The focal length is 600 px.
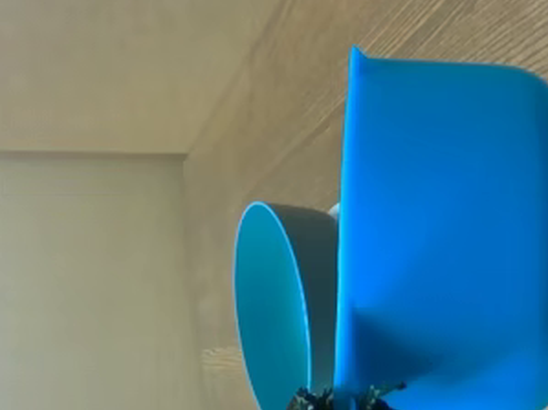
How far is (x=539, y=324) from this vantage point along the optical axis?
0.095 m

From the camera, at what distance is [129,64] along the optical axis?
0.771 m

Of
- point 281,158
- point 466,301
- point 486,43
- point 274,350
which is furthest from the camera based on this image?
point 281,158

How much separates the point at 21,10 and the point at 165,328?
0.680m

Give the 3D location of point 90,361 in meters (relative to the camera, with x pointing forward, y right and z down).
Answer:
(1.104, -0.320, 0.279)

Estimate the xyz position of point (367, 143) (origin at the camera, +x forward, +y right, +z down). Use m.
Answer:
(0.101, 0.016, -0.010)

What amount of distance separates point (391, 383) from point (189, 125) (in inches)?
36.98

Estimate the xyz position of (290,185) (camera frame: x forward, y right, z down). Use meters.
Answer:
(0.659, 0.020, -0.021)

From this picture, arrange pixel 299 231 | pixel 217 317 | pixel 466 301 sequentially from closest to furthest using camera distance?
pixel 466 301, pixel 299 231, pixel 217 317

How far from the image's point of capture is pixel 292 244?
14.42 inches

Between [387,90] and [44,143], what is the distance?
38.43 inches

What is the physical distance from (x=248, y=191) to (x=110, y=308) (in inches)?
18.17

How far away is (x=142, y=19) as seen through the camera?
671 mm

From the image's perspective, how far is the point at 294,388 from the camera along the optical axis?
1.528 feet

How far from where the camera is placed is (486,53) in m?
0.336

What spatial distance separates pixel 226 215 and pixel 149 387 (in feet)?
1.375

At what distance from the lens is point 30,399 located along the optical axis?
1.066 m

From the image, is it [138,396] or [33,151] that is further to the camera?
[138,396]

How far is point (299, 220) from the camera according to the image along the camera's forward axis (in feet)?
1.282

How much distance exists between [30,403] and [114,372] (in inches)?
5.50

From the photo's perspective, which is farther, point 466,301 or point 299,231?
point 299,231

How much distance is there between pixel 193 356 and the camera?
1.170 meters

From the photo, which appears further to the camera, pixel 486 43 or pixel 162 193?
pixel 162 193
